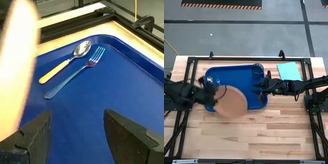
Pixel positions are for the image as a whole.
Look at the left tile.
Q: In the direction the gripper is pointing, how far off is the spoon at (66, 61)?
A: 34.5 cm
